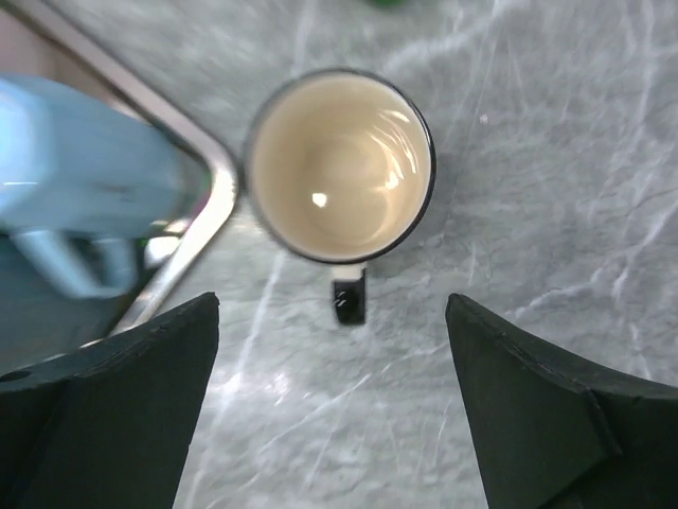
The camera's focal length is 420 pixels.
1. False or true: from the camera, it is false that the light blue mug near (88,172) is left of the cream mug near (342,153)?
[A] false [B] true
A
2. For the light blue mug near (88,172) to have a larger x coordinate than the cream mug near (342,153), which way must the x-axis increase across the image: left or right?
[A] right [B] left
B
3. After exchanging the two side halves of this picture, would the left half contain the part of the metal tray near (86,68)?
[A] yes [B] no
B
